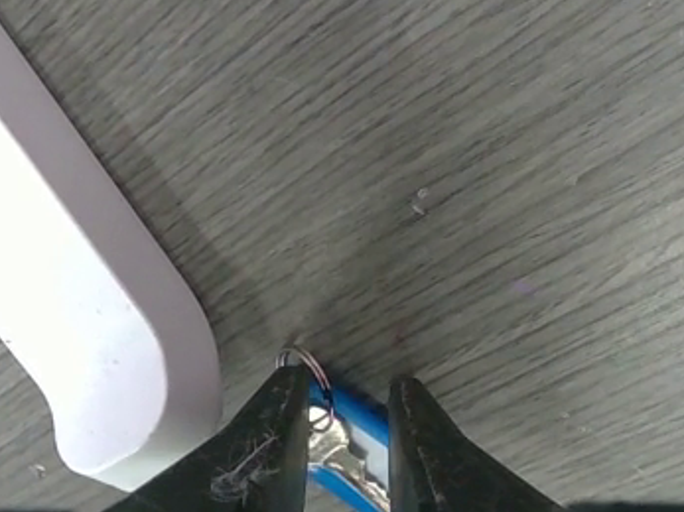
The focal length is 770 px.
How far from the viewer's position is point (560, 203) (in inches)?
5.06

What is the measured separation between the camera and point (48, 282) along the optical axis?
13.6 centimetres

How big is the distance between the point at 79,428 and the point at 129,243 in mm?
35

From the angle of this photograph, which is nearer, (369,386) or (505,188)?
(505,188)

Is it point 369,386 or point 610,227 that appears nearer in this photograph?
point 610,227

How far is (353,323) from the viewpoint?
147 millimetres

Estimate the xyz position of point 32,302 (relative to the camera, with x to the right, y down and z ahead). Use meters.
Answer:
(-0.055, 0.008, 0.138)

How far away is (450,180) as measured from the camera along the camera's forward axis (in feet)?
0.434

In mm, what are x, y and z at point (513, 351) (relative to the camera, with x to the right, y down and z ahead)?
(31, 18, 140)

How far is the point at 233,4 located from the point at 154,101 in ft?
0.077

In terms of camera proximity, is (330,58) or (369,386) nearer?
(330,58)

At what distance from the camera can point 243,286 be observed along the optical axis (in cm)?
15.1

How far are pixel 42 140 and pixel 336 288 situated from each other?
2.29 inches

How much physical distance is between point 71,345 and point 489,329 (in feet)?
0.248

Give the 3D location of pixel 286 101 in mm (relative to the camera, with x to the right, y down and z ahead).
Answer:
(-9, -27, 135)

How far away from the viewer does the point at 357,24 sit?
127mm

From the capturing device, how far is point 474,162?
13.0 cm

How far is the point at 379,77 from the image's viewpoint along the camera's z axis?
130 millimetres

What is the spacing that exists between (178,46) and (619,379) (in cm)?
9.8

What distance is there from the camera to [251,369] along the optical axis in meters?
0.157

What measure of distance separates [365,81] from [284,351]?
5.5 cm
